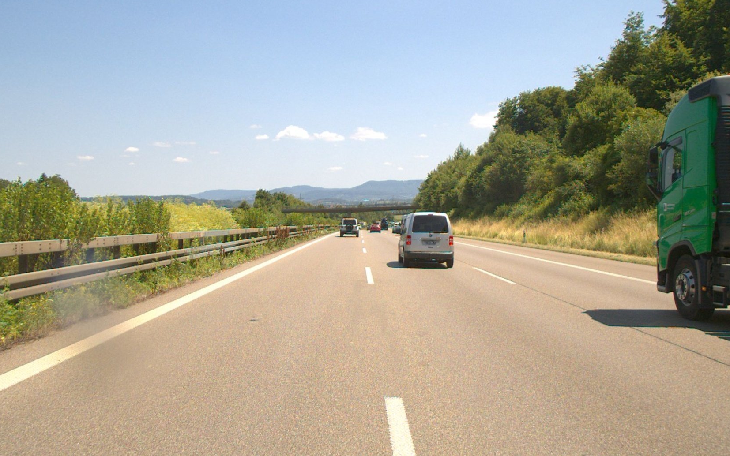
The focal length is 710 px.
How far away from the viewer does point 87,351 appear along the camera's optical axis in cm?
824

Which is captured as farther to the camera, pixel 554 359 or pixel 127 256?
pixel 127 256

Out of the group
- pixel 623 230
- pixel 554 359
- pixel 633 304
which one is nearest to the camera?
pixel 554 359

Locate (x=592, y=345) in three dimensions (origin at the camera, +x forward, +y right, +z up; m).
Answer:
(9.13, 2.90, -1.42)

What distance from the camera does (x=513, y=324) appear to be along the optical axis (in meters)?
10.7

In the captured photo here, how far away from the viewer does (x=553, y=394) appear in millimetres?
6399

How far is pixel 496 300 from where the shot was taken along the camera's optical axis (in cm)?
1407

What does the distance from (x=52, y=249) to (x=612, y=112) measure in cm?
4988

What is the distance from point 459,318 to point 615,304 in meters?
3.93

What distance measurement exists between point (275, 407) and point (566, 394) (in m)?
2.59

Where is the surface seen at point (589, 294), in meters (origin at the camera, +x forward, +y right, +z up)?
(15.38, 4.82, -1.36)

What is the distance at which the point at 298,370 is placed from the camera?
7269 mm

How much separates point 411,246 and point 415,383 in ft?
52.6

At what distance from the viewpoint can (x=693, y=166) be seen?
11881 mm

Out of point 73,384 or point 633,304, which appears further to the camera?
point 633,304

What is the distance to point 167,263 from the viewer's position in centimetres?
1656

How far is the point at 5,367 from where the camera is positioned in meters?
7.21

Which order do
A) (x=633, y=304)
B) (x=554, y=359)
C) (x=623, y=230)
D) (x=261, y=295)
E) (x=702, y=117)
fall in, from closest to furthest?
(x=554, y=359) < (x=702, y=117) < (x=633, y=304) < (x=261, y=295) < (x=623, y=230)

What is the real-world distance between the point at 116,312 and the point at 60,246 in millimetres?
1329

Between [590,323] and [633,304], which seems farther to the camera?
[633,304]

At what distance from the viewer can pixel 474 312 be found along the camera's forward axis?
12.2 metres

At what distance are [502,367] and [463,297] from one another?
7030 mm

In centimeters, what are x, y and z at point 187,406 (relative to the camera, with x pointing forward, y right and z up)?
(587, -146, -140)
